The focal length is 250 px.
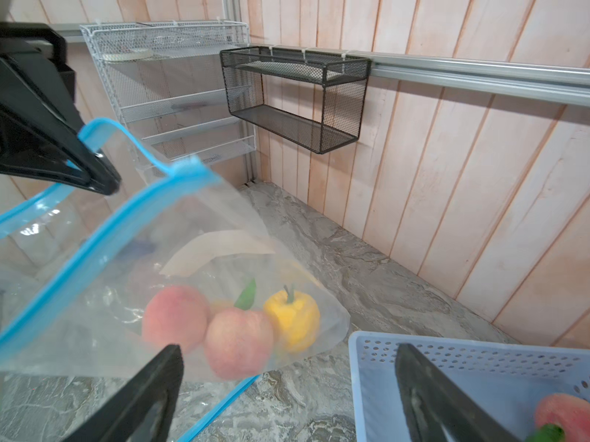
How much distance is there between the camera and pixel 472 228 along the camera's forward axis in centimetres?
44.2

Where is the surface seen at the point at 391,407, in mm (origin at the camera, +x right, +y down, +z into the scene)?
(141, 254, 367)

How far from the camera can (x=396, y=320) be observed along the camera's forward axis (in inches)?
18.59

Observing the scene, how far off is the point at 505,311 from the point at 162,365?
568mm

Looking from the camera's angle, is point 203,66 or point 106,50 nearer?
point 106,50

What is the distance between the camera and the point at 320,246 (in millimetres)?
628

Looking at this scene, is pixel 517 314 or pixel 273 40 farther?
pixel 273 40

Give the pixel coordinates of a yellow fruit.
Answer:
[293, 318]

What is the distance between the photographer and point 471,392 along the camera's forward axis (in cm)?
37.6

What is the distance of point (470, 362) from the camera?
0.373 m

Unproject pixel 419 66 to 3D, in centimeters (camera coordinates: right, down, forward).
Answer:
(18.8, -21.9, 37.5)

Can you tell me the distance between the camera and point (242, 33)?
642mm

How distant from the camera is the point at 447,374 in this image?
15.58 inches

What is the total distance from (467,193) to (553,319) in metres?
0.220

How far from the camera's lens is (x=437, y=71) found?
1.199 feet

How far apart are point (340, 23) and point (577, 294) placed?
56.3 cm

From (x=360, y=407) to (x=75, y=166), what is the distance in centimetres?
35.2
